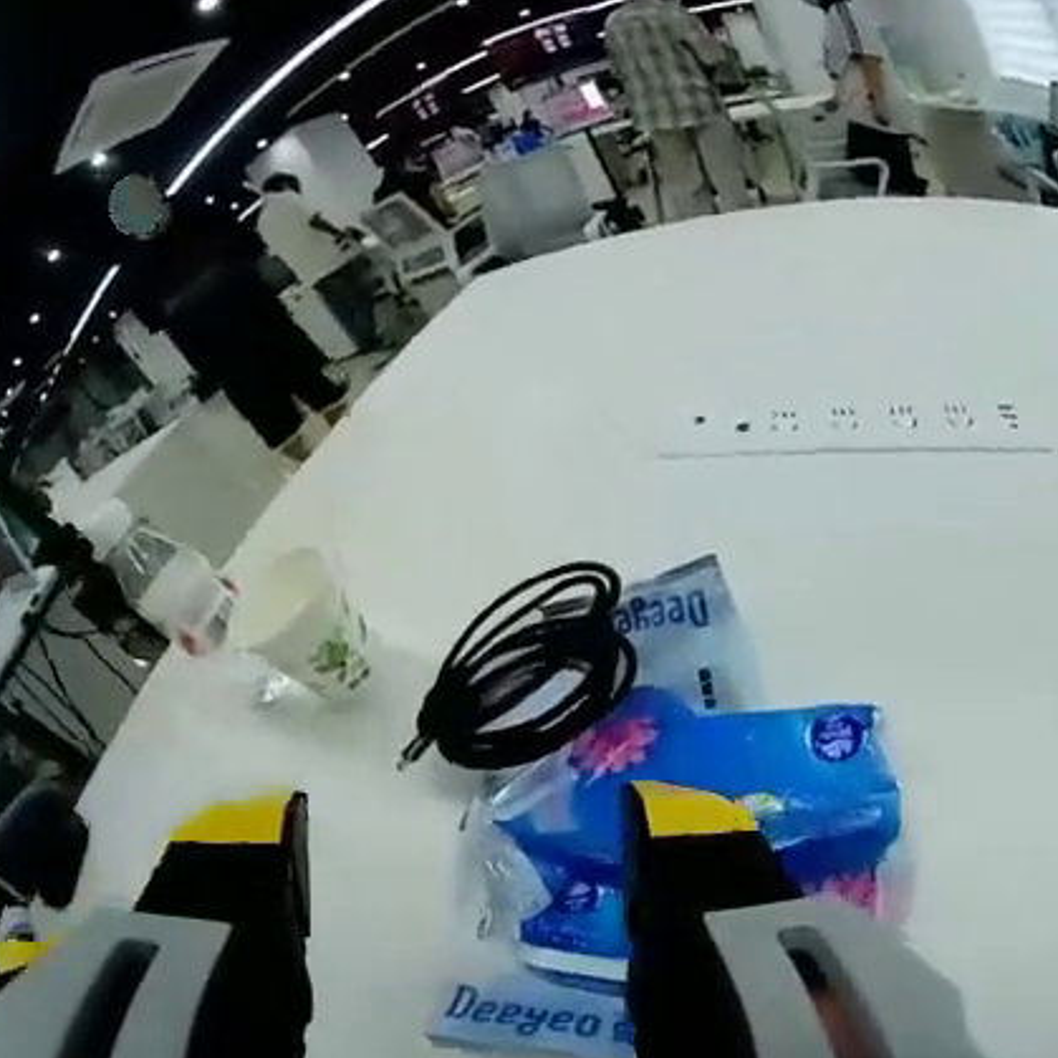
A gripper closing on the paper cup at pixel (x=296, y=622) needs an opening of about 55 mm.
